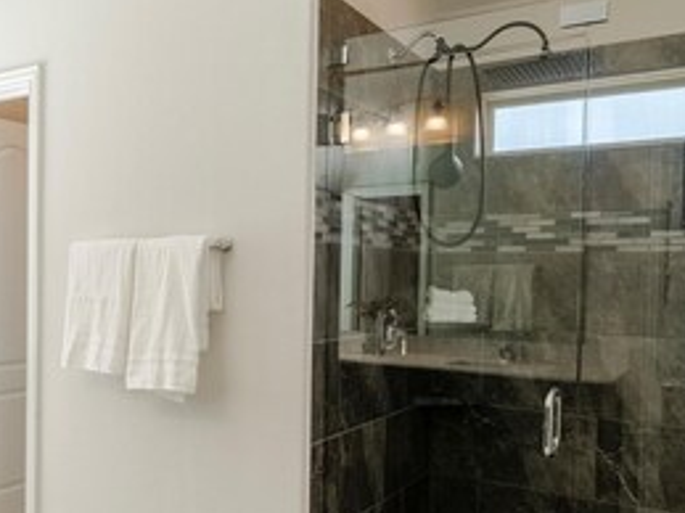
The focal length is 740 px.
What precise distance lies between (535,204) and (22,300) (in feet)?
7.73

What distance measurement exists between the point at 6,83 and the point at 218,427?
65.9 inches

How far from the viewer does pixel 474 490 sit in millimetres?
3278

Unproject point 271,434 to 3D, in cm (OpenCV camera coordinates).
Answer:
(-23, 56, 230)

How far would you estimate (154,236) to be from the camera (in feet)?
8.22

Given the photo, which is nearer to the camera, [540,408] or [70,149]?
[70,149]

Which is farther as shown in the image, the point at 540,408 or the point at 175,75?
the point at 540,408

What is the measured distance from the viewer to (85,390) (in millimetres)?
2644

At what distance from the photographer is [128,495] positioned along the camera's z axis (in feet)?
8.32

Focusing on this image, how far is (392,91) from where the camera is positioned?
9.06 ft

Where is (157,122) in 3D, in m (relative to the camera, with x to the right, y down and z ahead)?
(-0.65, -0.46, 2.51)

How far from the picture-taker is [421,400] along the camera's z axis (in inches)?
121

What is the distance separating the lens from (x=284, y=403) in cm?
230

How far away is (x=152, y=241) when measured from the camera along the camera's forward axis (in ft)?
7.90

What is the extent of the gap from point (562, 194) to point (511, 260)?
0.31 m

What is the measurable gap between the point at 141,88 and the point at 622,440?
7.34ft

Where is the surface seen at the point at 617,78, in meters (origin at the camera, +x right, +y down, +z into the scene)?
(0.93, -0.63, 3.03)

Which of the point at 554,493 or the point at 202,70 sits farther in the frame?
the point at 554,493

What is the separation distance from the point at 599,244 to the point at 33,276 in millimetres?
2206

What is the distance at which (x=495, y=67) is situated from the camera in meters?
2.95

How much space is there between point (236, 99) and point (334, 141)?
339mm
